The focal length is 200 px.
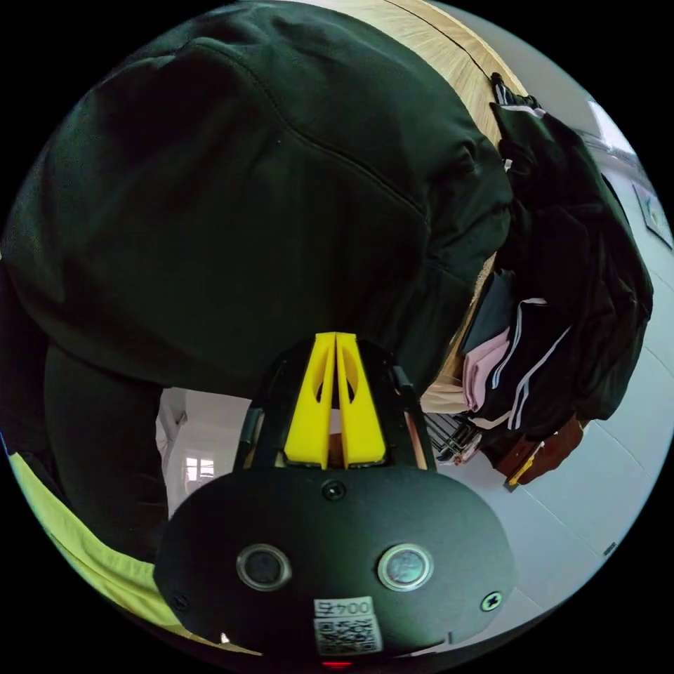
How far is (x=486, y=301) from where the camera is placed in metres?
0.287

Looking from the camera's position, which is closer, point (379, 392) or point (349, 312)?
point (379, 392)

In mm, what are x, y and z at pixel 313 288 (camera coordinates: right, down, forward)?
(-18, -41, 146)

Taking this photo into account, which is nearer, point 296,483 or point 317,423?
point 296,483

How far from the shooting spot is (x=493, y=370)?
338 millimetres

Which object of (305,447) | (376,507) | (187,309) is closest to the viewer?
(376,507)

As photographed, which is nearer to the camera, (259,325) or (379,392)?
(379,392)

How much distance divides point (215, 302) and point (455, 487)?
15.6cm

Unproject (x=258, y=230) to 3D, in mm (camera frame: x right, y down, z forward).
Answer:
(-49, -70, 105)

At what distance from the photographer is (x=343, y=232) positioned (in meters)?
0.127

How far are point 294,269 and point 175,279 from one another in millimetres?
81

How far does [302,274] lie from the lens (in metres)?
0.136

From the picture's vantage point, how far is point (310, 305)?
0.504 feet

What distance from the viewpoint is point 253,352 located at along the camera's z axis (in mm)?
154

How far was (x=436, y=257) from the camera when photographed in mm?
185

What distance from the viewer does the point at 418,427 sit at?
6.6 centimetres

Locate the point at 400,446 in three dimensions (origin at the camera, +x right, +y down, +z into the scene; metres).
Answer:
(0.022, 0.036, 0.060)

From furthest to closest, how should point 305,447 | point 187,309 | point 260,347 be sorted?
point 260,347 > point 187,309 > point 305,447

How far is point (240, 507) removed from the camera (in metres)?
0.038

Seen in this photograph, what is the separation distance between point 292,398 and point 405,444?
1.86 inches

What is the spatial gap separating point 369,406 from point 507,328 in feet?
1.365

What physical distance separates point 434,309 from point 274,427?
0.197 meters

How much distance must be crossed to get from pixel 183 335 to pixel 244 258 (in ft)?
0.235
